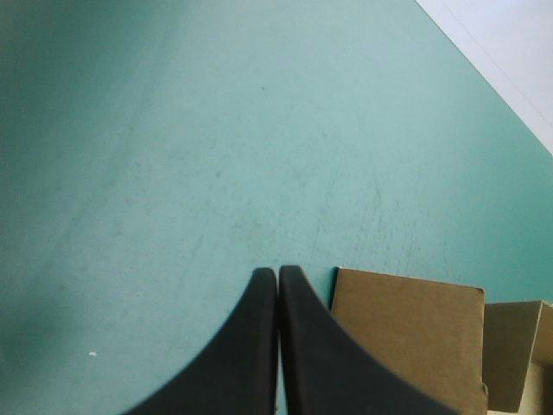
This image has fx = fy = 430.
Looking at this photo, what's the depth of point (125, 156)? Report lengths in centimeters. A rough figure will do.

About 26 cm

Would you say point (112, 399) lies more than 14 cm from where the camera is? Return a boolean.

True

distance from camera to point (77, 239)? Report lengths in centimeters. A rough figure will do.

About 23 cm

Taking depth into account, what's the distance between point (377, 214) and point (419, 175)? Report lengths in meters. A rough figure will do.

About 0.09 m

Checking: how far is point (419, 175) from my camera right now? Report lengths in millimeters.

About 444 mm

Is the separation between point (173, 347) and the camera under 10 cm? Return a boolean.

False

